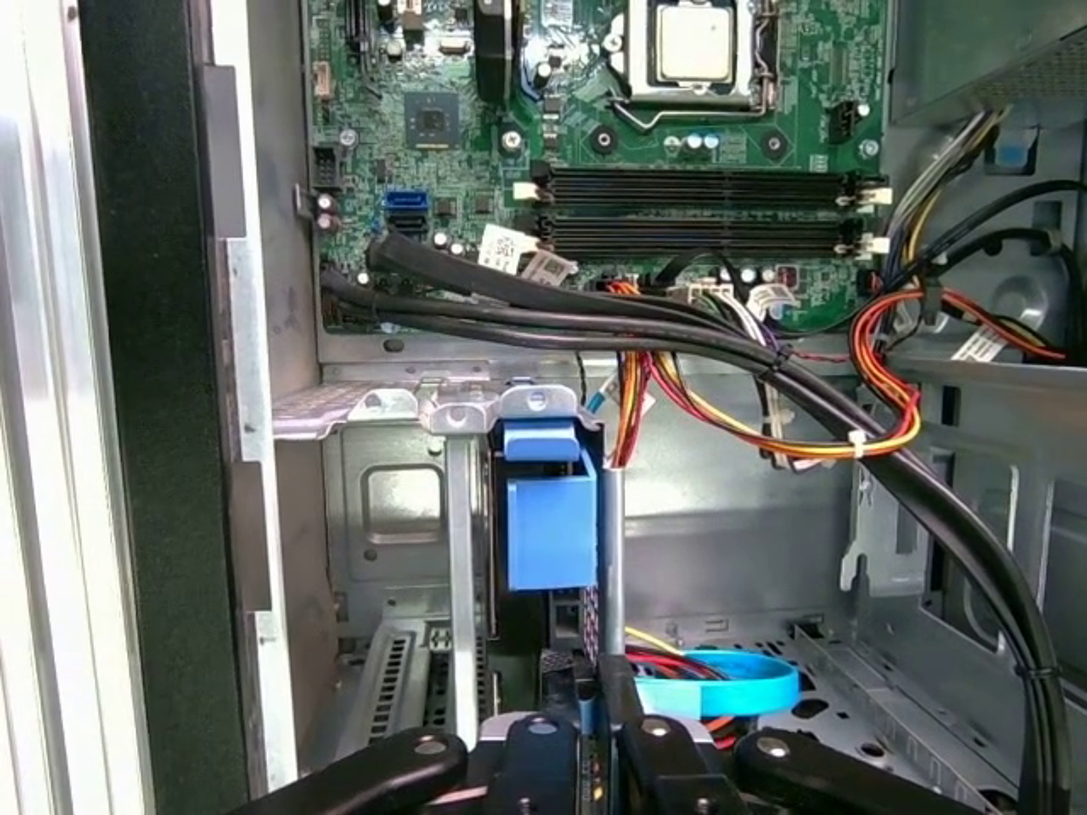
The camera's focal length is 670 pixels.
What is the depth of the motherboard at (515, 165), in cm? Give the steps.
True span: about 24.4 cm
Edges: (311, 165), (878, 165)
Span in the image = 878 - 311 = 567 px
Distance = focal length * true span / span in the image = 670 * 24.4 / 567 = 28.8 cm
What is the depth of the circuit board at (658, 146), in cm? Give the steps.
True span: about 24.3 cm
Edges: (311, 146), (878, 146)
Span in the image = 878 - 311 = 567 px
Distance = focal length * true span / span in the image = 670 * 24.3 / 567 = 28.7 cm
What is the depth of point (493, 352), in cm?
29.8
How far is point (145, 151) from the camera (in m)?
0.122
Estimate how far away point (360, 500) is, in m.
0.306
